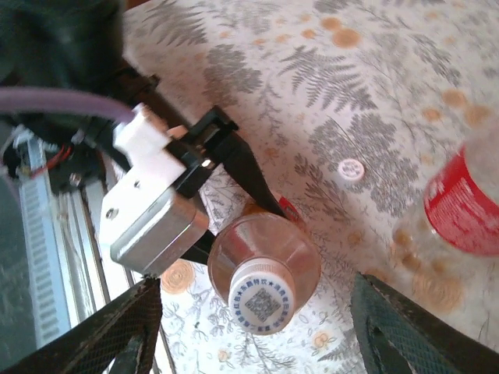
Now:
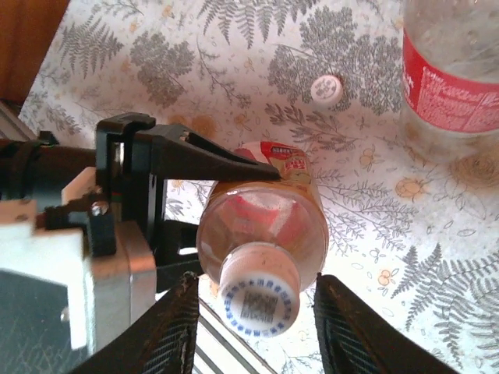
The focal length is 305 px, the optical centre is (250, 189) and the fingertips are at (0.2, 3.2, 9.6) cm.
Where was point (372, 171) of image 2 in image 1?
[353, 250]
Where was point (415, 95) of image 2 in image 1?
[437, 199]
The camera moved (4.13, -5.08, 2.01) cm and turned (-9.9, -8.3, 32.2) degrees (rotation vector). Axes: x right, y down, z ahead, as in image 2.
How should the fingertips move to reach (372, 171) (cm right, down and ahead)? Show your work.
In image 1: (353, 250)
Lens distortion: small
Corrected for the turn = (353, 250) rotated by (9.9, 8.3, -32.2) degrees = (406, 121)
Parallax in y = 121 - 171 = -50 px
Pixels from centre = 121 - 189 = -68 px
Depth = (focal length · move down - pixels from centre · move ahead) / parallax = (305 · (-5.08) - (-68) · 2.01) / (-50) = (-1549.4 - (-136.68)) / (-50) = -1412.72 / (-50) = 28.3 cm
Right of the camera = (x - centre x) · depth / focal length = (372 - 250) · 28.3 / 305 = 11.3 cm
Down from the camera = (y - centre y) · depth / focal length = (171 - 189) · 28.3 / 305 = -1.7 cm
Offset = (right, down, depth) - fingertips = (11.3, -1.7, 28.3) - (0.2, 3.2, 9.6) = (11.1, -4.9, 18.7) cm
Between the fingers? no
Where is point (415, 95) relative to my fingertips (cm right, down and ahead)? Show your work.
In image 1: (437, 199)
Lens distortion: small
Corrected for the turn = (437, 199) rotated by (9.9, 8.3, -32.2) degrees = (468, 16)
Parallax in y = 16 - 95 = -79 px
Pixels from centre = 16 - 189 = -173 px
Depth = (focal length · move down - pixels from centre · move ahead) / parallax = (305 · (-5.08) - (-173) · 2.01) / (-79) = (-1549.4 - (-347.73)) / (-79) = -1201.67 / (-79) = 15.2 cm
Right of the camera = (x - centre x) · depth / focal length = (415 - 250) · 15.2 / 305 = 8.2 cm
Down from the camera = (y - centre y) · depth / focal length = (95 - 189) · 15.2 / 305 = -4.7 cm
Offset = (right, down, depth) - fingertips = (8.2, -4.7, 15.2) - (0.2, 3.2, 9.6) = (8.0, -7.9, 5.6) cm
Between the fingers? no
